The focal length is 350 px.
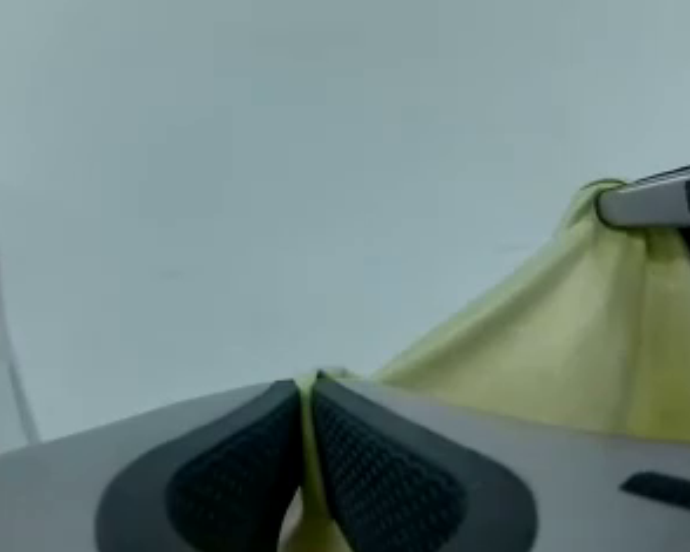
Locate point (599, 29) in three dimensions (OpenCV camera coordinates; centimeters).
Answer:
(75.4, -65.3, 75.9)

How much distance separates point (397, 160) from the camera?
2.412 ft

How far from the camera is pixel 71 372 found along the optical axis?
0.707 metres

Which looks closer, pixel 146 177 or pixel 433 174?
pixel 146 177

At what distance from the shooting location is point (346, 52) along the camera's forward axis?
67.5cm

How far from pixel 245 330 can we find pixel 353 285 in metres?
0.253

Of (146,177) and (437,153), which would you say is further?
(437,153)

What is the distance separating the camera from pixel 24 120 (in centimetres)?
57.5

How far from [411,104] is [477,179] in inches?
8.86

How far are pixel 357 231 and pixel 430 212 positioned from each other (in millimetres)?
167

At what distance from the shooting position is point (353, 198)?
2.414 ft

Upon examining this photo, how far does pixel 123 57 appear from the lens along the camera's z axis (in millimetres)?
593

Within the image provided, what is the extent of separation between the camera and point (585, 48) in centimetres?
76.1

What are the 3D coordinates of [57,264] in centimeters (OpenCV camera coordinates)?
(-65.3, -0.5, 65.6)

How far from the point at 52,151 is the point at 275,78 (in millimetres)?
547

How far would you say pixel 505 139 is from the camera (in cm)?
76.6

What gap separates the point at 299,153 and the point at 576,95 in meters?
0.738

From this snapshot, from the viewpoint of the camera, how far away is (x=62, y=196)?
0.629 meters

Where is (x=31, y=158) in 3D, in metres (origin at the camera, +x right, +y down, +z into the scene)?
(-0.724, -0.250, 0.597)

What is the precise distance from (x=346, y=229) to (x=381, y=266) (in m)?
0.112
